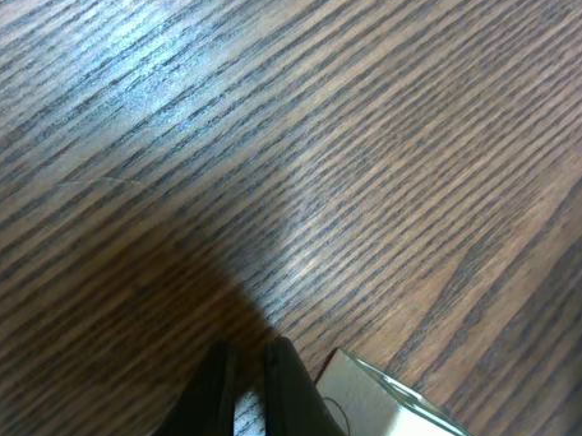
Checking: how far is the grained table at (92, 175) from my camera right now? Measure in m. Just the number.
0.085
Checking: how far is the point at (264, 254) from my camera right now? Measure in m. Just the number.
0.098
Checking: how far is the point at (152, 135) from my camera right now? Measure in m. Just the number.
0.088
Checking: how far is the point at (494, 356) from my camera right now? Measure in m. Just the number.
0.122
Checking: how far is the point at (541, 205) from my camera right now? Measure in m. Just the number.
0.123
Checking: how far is the point at (14, 69) from my camera right now? Measure in m. Just the number.
0.078
